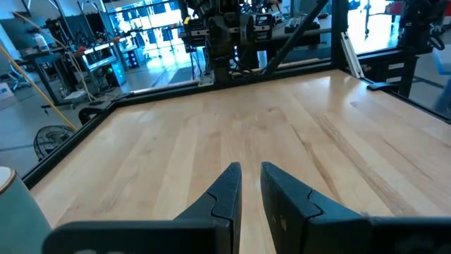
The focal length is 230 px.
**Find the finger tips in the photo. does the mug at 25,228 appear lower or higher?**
lower

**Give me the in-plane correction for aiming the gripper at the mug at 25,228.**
8.1 in to the left / 4.3 in down

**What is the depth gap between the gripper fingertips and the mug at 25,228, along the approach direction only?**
3.0 in

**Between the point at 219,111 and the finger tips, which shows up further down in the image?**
the finger tips

